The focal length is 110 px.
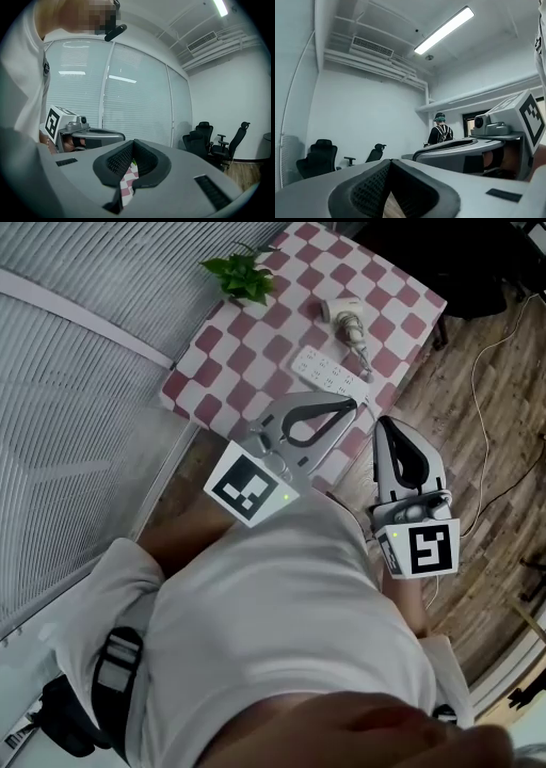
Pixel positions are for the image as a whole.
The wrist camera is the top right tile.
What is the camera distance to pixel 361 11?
4.750 ft

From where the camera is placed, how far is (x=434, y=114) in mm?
3268

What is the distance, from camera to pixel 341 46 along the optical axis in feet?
6.232

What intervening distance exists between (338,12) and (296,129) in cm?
224.9

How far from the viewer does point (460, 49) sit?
2.603 metres

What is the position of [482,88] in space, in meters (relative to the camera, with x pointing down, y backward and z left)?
(-0.388, -2.043, -1.451)

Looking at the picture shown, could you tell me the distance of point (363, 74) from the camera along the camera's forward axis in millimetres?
2472

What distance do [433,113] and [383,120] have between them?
152.7 cm

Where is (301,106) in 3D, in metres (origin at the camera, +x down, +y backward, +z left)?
(-0.018, -0.983, 1.419)

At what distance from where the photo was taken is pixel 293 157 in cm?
76.4

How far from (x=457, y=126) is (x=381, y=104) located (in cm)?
210.9

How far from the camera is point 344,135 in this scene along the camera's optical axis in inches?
76.94

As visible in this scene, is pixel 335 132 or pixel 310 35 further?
pixel 335 132

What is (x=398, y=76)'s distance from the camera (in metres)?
2.753

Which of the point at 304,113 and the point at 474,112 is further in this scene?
the point at 474,112

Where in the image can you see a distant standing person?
[440,132]

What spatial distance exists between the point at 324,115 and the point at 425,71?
2.840 m

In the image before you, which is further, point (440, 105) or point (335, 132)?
point (440, 105)
